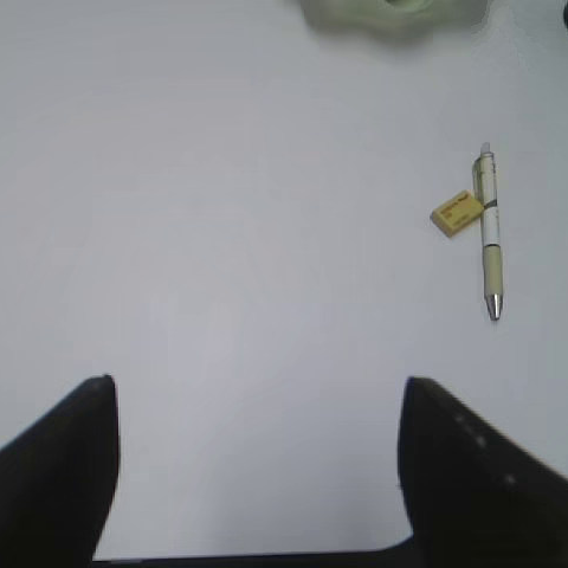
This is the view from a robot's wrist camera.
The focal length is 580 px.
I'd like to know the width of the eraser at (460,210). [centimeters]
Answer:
I'd put it at 2.1cm.
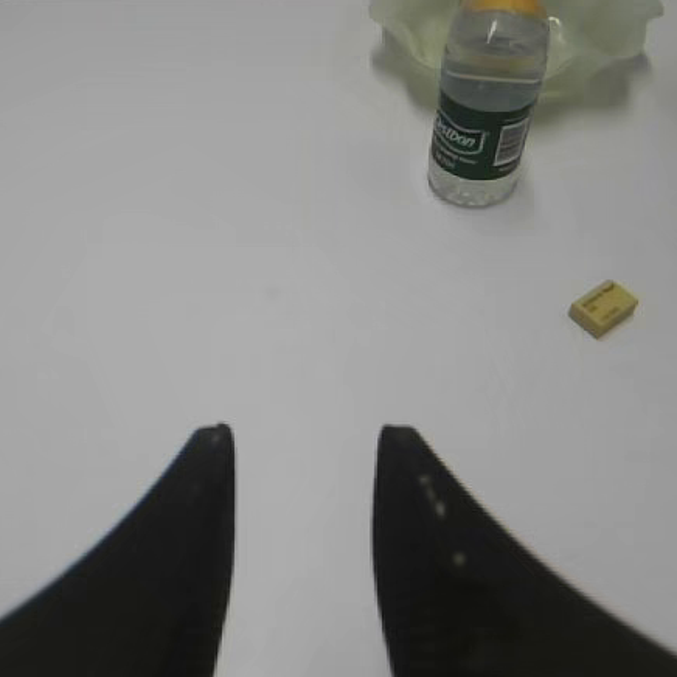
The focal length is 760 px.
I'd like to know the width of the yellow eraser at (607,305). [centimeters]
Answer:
I'd put it at 2.3cm.
